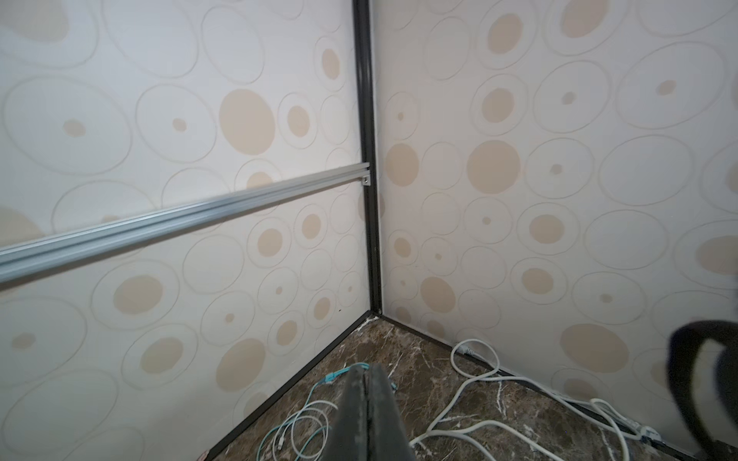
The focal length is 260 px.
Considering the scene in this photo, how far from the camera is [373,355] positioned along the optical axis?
668 mm

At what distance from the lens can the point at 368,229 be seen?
0.79m

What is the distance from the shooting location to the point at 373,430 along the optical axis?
64mm

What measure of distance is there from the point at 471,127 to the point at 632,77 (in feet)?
0.79

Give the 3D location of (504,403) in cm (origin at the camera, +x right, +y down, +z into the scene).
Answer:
(28.7, 33.3, 53.1)

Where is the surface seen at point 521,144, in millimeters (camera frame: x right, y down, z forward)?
(303, -155, 501)

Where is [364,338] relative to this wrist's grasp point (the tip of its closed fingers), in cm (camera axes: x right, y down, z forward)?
(-0.1, 23.3, 63.2)

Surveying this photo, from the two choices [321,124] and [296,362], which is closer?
[321,124]

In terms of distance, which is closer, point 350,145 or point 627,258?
point 627,258

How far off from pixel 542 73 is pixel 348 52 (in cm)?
41.8

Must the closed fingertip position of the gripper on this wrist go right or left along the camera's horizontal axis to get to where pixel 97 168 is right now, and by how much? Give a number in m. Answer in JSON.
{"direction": "left", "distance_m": 0.345}

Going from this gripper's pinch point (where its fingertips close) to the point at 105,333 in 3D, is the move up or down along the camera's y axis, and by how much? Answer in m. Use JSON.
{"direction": "down", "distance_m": 0.087}

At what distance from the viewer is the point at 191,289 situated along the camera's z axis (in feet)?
1.47

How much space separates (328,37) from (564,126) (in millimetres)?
504

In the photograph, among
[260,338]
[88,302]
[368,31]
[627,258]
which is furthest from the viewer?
[368,31]

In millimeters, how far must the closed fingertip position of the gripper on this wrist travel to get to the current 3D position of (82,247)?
413

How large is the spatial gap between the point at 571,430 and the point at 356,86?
0.82m

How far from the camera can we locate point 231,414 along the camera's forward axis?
1.792 feet

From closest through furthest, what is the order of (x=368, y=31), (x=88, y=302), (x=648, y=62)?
(x=88, y=302)
(x=648, y=62)
(x=368, y=31)

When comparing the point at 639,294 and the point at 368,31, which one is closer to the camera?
the point at 639,294

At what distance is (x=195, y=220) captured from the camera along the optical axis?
0.41 m

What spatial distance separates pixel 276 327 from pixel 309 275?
0.435 feet

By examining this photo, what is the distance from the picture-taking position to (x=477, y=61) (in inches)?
20.03

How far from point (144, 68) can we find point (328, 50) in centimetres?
35.9

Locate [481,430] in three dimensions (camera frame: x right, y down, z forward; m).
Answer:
(0.219, 0.354, 0.488)

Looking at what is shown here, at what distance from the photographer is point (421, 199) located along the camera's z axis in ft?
2.21

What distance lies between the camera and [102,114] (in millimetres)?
328
